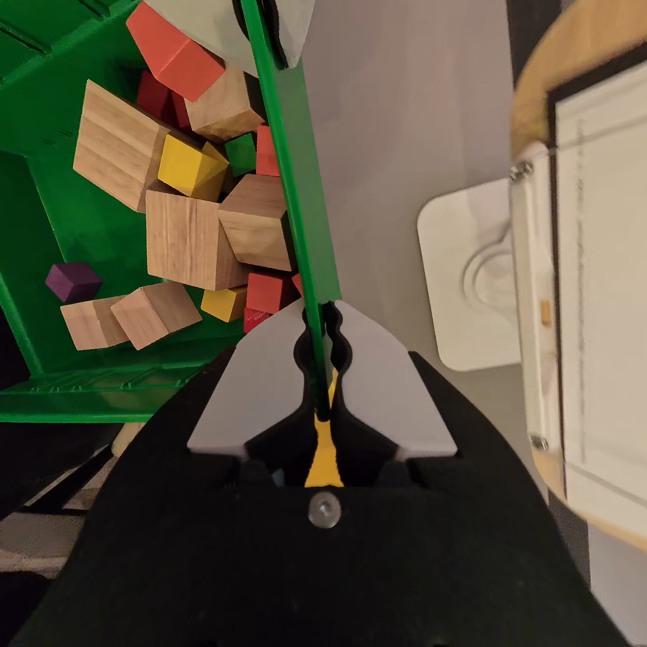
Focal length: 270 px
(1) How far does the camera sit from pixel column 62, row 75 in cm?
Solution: 16cm
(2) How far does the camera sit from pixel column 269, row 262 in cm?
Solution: 17cm
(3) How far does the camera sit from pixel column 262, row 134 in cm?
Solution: 15cm
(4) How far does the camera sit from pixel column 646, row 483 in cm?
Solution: 17cm
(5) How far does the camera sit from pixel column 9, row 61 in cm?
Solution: 15cm
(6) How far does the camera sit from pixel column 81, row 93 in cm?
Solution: 18cm
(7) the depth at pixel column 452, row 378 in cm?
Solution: 38cm
